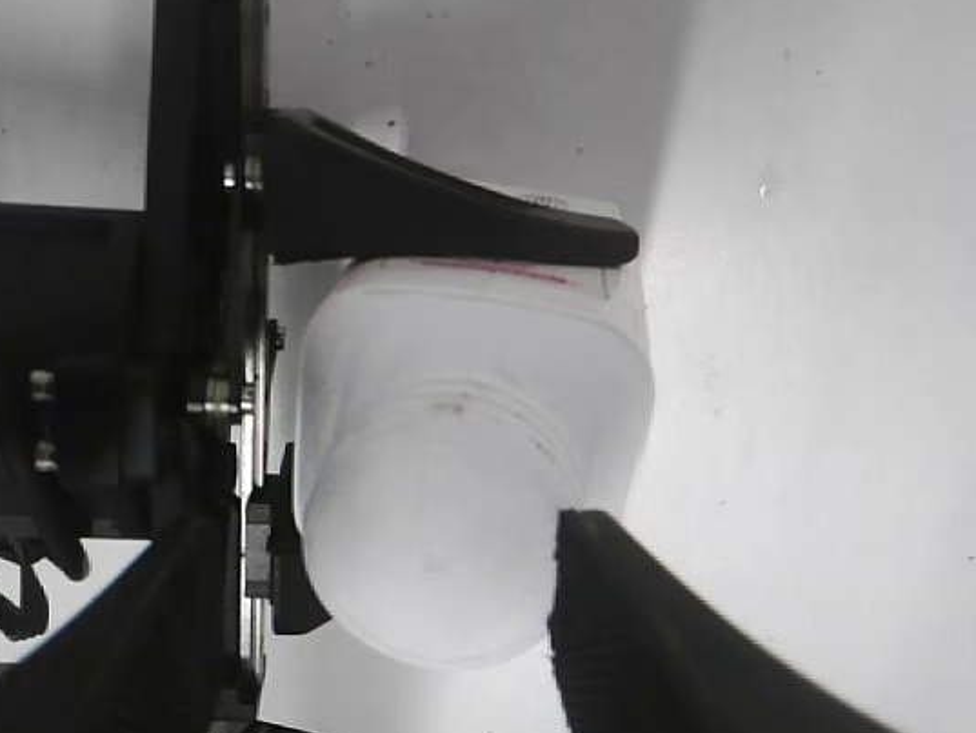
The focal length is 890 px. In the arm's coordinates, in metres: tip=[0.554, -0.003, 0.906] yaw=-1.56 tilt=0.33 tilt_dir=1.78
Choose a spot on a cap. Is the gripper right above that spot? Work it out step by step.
Cap: pixel (440, 555)
Going straight down, the gripper lands at: (394, 570)
Offset right in the image ~ 0.006 m
Offset up in the image ~ 0.004 m
Image right, in the arm's axes = (cos(yaw), sin(yaw)) = (cos(-1.56), sin(-1.56)) = (0.011, -1.000)
Image up, in the arm's axes = (-sin(yaw), cos(yaw)) = (1.000, 0.011)
Move = offset right * image right + offset up * image up = 0.006 * (0.011, -1.000) + 0.004 * (1.000, 0.011) = (0.004, -0.006) m
Goal = tip + move = (0.554, -0.003) + (0.004, -0.006) = (0.558, -0.009) m
Distance to move = sqrt(0.004**2 + (-0.006)**2) = 0.007 m
Lined up (within 0.02 m)? 0.007 < 0.02, so yes
